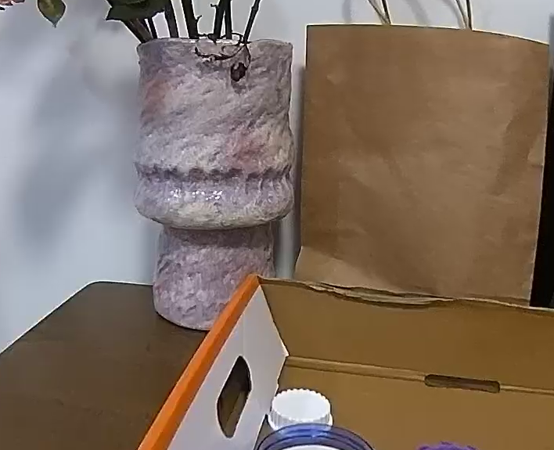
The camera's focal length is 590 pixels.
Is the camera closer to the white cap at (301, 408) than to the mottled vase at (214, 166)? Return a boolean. True
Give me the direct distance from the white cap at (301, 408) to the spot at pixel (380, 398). They're about 7.3cm apart.
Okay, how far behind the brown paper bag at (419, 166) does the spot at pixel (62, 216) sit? Something like 15.9cm.
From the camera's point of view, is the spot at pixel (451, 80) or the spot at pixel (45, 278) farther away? The spot at pixel (45, 278) is more distant.
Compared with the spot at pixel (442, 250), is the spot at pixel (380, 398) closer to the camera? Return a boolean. True
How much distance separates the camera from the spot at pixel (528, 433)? Looks like 34.9cm.
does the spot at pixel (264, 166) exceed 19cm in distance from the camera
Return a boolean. True
